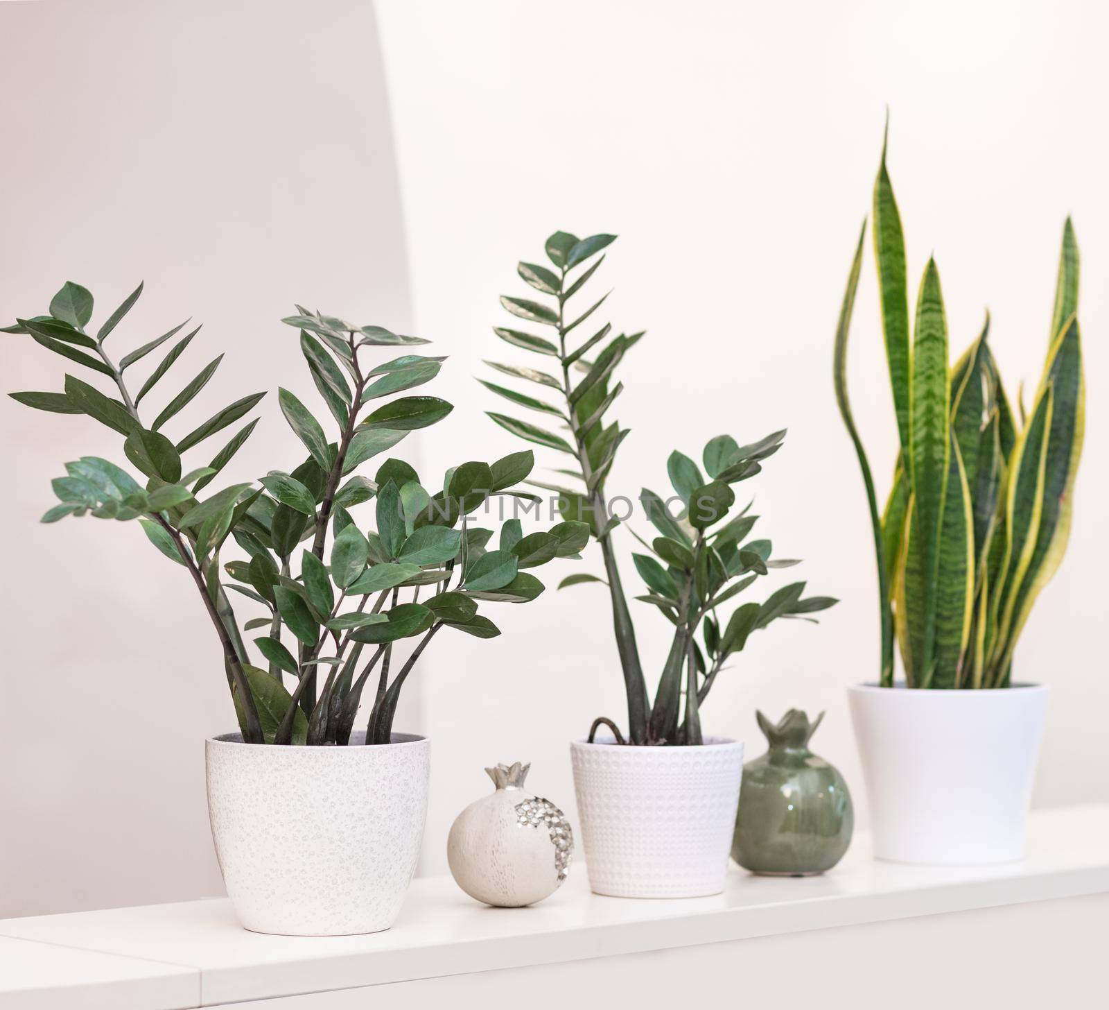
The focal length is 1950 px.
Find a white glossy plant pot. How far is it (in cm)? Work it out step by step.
Location: (317, 830)
Endpoints: (213, 832), (421, 828)
Apparent span = sqrt((421 - 213)^2 + (832 - 828)^2) = 208 px
True span: about 15.0 cm
Distance from the camera = focal length * true span / apparent span = 1950 * 15.0 / 208 = 140.6 cm
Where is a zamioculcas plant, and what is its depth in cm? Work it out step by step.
Location: (303, 519)
Endpoints: (10, 327), (493, 634)
Apparent span = sqrt((493 - 10)^2 + (634 - 327)^2) = 572 px
True span: about 41.8 cm
Distance from the camera = focal length * true span / apparent span = 1950 * 41.8 / 572 = 142.5 cm
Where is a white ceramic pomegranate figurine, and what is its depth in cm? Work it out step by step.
Location: (510, 843)
Endpoints: (504, 907), (517, 762)
Apparent span = sqrt((517 - 504)^2 + (907 - 762)^2) = 146 px
True span: about 11.4 cm
Distance from the camera = focal length * true span / apparent span = 1950 * 11.4 / 146 = 152.3 cm
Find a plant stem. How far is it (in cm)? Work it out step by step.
Location: (611, 564)
Endpoints: (565, 268), (644, 741)
Apparent span = sqrt((644 - 565)^2 + (741 - 268)^2) = 480 px
True span: about 39.8 cm
Distance from the camera = focal length * true span / apparent span = 1950 * 39.8 / 480 = 161.7 cm
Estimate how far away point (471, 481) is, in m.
1.447
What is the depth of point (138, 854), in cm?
181.0
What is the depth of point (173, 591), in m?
1.853
